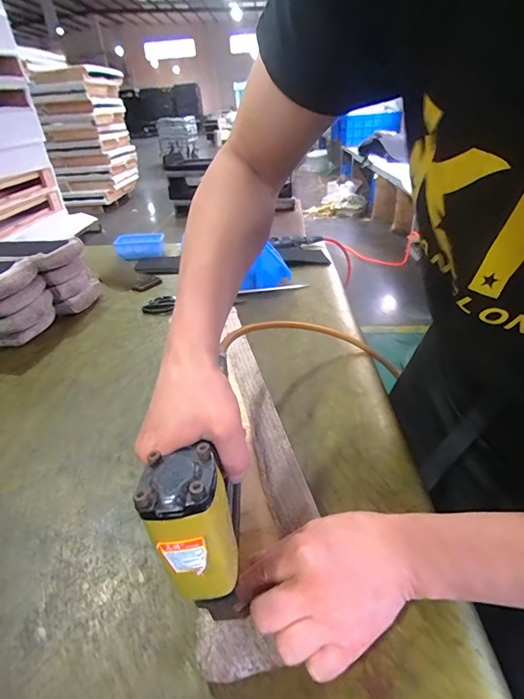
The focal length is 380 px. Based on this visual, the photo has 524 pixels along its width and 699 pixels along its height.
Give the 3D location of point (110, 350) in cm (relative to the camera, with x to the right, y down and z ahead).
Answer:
(-27.3, 0.3, 68.5)

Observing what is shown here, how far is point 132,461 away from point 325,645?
1.006 ft

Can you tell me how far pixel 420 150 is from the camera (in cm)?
26.7

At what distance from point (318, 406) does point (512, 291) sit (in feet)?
1.061

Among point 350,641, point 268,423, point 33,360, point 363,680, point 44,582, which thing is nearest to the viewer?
point 350,641

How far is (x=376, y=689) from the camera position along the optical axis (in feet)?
0.928

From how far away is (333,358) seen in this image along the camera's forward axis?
0.649 metres

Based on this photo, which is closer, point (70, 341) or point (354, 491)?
point (354, 491)

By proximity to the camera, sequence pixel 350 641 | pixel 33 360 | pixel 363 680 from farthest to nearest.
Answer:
pixel 33 360 > pixel 363 680 > pixel 350 641

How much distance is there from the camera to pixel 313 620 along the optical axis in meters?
0.265

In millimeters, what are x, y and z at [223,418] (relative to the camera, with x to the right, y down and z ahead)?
(-28, 49, 273)

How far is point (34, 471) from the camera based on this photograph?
460mm

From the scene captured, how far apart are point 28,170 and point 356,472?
215.6 cm

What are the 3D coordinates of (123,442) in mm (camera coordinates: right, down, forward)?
(-185, 124, 508)

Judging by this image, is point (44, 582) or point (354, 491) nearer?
point (44, 582)

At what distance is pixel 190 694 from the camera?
285mm

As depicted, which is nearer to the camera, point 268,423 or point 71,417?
point 268,423

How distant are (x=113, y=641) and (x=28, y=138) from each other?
2.241 m

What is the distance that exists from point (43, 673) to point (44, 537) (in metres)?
0.125

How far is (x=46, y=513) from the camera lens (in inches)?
16.23

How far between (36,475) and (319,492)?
337mm

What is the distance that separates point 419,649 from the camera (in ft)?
0.993

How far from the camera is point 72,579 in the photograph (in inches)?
13.98
